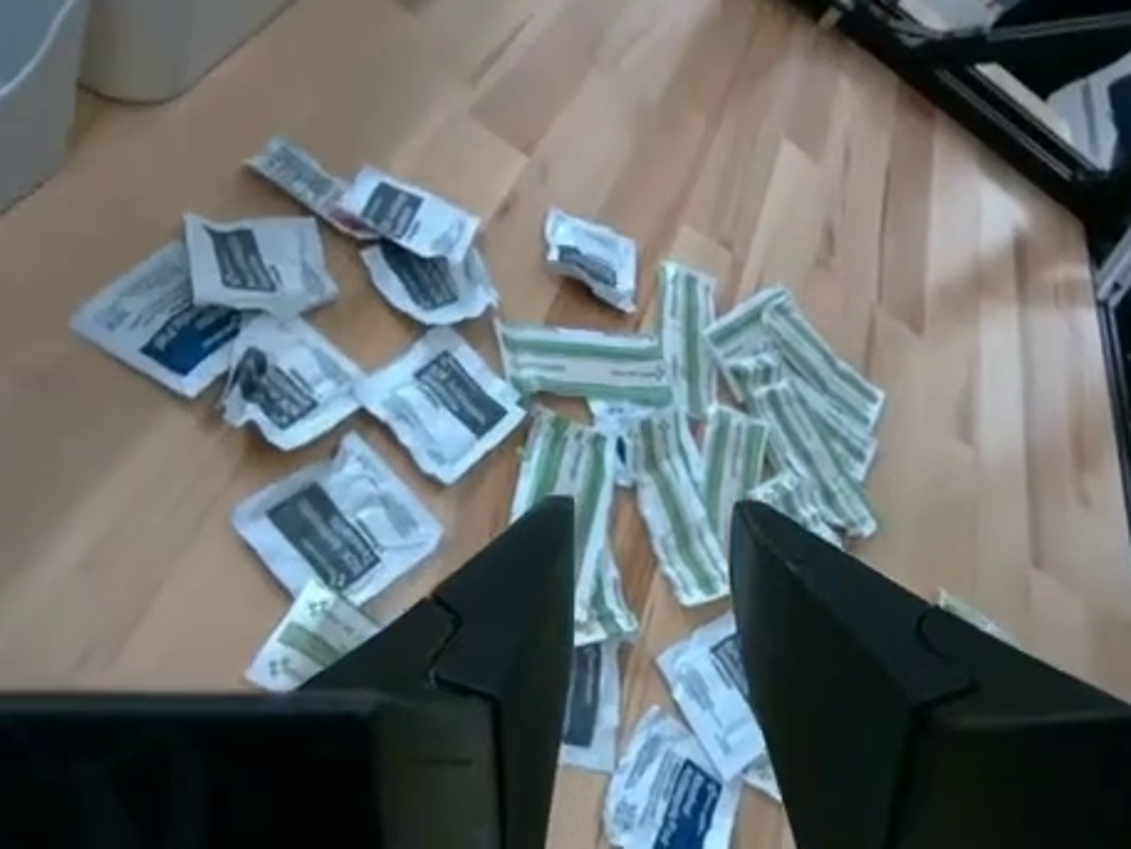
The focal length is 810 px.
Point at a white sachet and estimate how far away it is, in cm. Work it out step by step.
Position in the image: (340, 528)
Opposite edges: (275, 574), (400, 480)
Apparent size = √((400 - 275)² + (574 - 480)²) = 156 px
Real size ≈ 5.3 cm
Distance from the camera = focal length × real size / apparent size = 810 × 5.3 / 156 = 27.5 cm
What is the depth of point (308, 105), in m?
0.357
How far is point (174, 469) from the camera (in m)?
0.257
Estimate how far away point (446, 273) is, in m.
0.346
